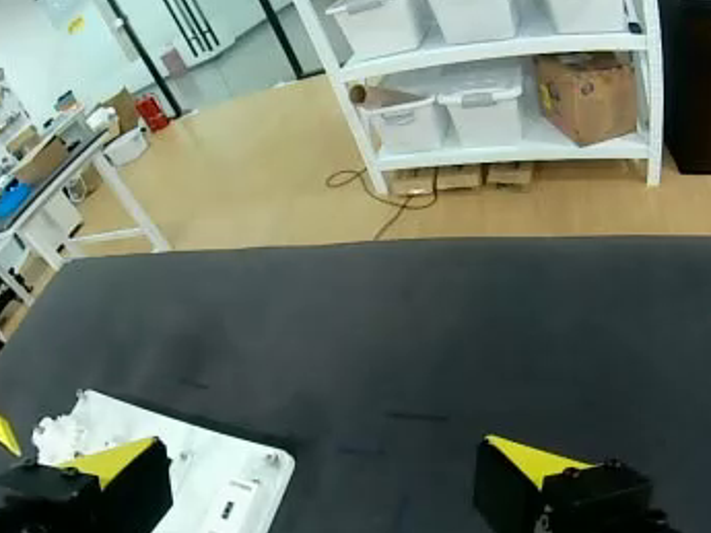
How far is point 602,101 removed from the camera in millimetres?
1184

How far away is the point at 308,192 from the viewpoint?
191.7 centimetres

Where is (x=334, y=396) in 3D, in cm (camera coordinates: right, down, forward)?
(-1.5, 9.8, 32.0)

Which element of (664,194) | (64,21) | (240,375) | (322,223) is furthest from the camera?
(64,21)

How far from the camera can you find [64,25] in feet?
9.495

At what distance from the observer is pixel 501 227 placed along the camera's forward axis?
1.365 metres

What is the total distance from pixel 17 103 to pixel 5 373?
3503mm

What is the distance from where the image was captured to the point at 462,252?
37.9 centimetres

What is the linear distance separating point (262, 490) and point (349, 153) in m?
1.912

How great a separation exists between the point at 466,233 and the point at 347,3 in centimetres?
87.6

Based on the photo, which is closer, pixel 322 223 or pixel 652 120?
pixel 652 120

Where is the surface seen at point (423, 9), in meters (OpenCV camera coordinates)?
(0.238, -0.891, 1.303)

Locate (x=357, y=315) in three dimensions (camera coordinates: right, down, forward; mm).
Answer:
(2, 42, 371)

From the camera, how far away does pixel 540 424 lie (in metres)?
0.246

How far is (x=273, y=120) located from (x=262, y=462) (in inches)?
106.93

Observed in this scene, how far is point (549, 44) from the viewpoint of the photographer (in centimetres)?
110.7

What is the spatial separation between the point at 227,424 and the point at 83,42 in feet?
13.779

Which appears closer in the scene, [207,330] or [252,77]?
[207,330]

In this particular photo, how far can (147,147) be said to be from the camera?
345.0 cm

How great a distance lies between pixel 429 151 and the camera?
1578mm

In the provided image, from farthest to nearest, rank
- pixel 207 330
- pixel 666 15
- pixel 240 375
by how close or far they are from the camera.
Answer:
pixel 666 15 → pixel 207 330 → pixel 240 375

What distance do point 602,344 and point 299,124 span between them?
2476 millimetres

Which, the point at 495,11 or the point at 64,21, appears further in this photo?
the point at 64,21
